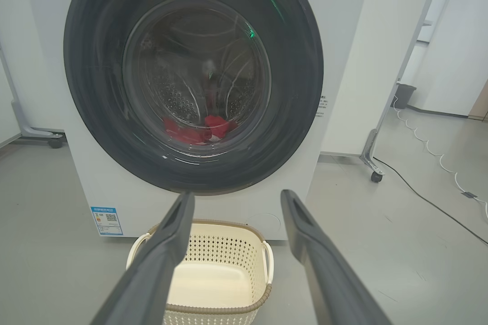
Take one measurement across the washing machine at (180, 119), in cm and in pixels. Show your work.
Real size ≈ 54.4 cm
Endpoints: (63, 119), (328, 119)
Size in the image = 328 - 63 = 265 px
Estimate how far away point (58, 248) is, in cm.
54.1
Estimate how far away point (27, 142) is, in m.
0.889
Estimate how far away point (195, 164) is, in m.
0.499
